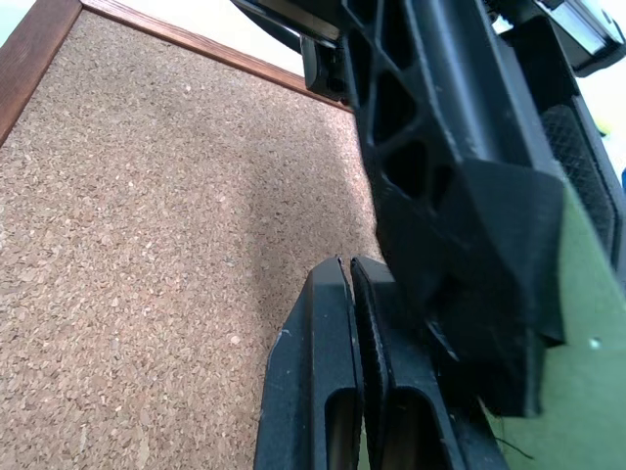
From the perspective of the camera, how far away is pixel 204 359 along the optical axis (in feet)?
0.453

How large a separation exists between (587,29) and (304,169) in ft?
0.467

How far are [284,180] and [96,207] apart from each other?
9.4 centimetres

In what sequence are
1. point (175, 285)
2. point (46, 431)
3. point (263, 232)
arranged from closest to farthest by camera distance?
point (46, 431) → point (175, 285) → point (263, 232)

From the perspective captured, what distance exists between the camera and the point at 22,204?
5.48 inches

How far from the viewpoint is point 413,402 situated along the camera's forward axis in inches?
2.36

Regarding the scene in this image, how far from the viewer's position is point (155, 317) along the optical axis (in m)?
0.138

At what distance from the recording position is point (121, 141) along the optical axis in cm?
17.5

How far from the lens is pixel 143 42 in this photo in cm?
22.2

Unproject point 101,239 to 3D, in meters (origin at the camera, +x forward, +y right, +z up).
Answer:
(0.145, -0.080, -0.001)

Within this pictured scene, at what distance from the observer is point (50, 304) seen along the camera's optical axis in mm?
125

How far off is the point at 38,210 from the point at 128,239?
0.033m

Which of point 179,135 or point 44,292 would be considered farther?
point 179,135

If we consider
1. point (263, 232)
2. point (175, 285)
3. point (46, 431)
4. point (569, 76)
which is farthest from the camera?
point (263, 232)

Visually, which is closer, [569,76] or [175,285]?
[569,76]

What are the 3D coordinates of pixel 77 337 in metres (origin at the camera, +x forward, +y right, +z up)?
(0.123, -0.076, -0.033)

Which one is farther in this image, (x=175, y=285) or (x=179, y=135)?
(x=179, y=135)

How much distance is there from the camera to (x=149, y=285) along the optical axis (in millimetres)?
144

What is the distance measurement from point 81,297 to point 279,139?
138mm

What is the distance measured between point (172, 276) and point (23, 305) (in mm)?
48

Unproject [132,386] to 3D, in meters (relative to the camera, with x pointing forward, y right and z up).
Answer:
(0.123, -0.057, -0.049)

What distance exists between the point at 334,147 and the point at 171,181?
0.367ft

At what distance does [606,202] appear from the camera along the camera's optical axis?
7.2cm
